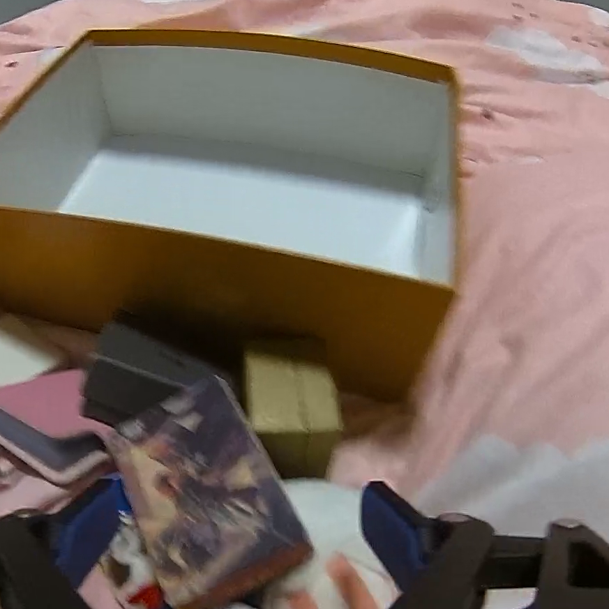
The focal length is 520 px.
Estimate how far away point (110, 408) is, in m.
0.26
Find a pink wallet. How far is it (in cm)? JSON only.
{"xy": [49, 433], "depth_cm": 24.3}
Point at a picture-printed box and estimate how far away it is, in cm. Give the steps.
Pixel: (209, 489)
Opposite edges: (138, 527), (271, 463)
Apparent size = √((271 - 138)² + (527 - 463)²) = 148 px
True size ≈ 6.2 cm
Depth = focal length × true size / apparent size = 520 × 6.2 / 148 = 21.8 cm
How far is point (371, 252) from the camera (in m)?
0.38
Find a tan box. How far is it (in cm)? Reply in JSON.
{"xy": [296, 412], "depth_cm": 24.8}
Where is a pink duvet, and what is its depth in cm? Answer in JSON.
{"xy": [600, 314], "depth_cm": 22.9}
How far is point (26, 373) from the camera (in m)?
0.32
